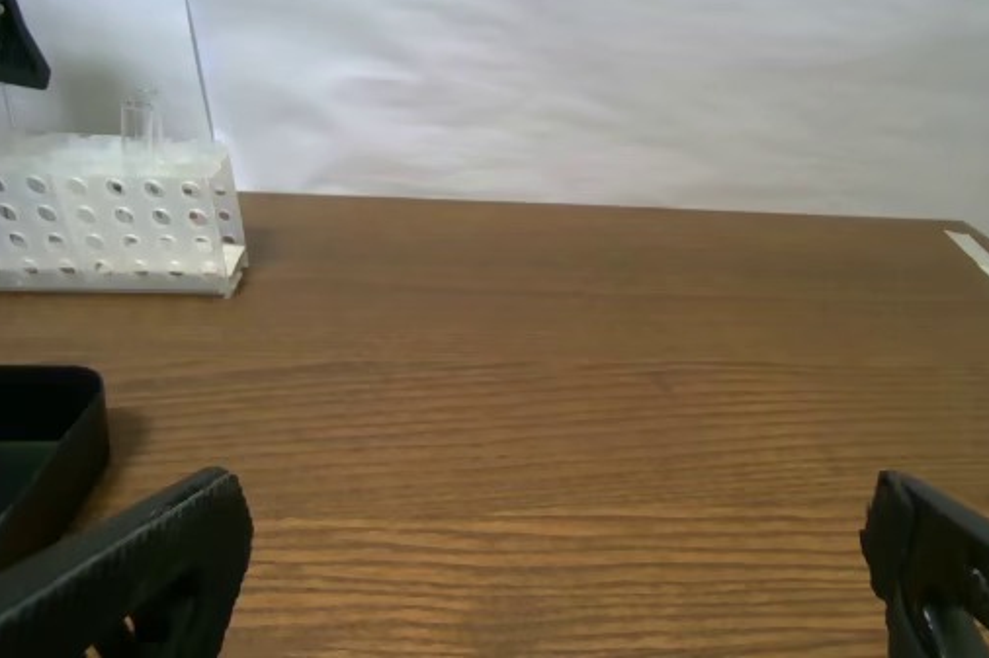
- Say how far the tool tip is from the black tray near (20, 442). (in mm)
- Around 346 millimeters, I'd say.
